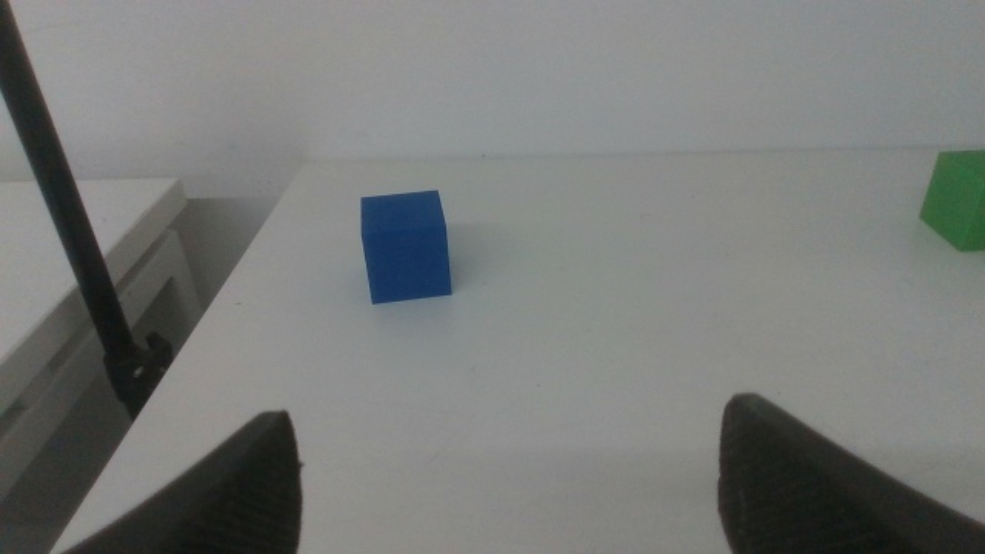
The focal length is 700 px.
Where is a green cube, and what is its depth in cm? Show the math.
Position in the image: (958, 202)
Edge pixels: (952, 151), (952, 245)
Size in the image = 245 - 151 = 94 px
Real size ~ 6.6 cm
Distance from the camera = focal length * real size / size in the image = 700 * 6.6 / 94 = 49.1 cm
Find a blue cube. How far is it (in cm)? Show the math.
Position in the image: (408, 243)
Edge pixels: (399, 194), (412, 300)
Size in the image = sqrt((412 - 399)**2 + (300 - 194)**2) = 107 px
Real size ~ 7.1 cm
Distance from the camera = focal length * real size / size in the image = 700 * 7.1 / 107 = 46.4 cm
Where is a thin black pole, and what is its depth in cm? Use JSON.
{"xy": [70, 217], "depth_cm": 44.1}
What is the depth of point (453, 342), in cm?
41.4
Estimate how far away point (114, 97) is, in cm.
63.9
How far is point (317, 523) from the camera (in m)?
0.304
